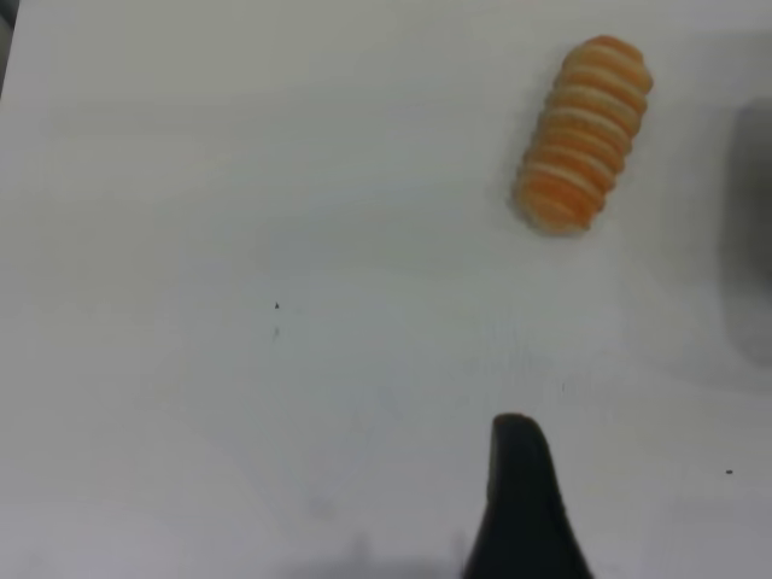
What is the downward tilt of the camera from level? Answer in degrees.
70
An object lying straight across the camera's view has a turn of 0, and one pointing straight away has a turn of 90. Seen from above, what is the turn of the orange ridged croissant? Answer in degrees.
66
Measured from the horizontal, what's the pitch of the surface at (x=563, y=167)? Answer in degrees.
8
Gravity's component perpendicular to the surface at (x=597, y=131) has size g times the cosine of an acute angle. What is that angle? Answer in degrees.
14
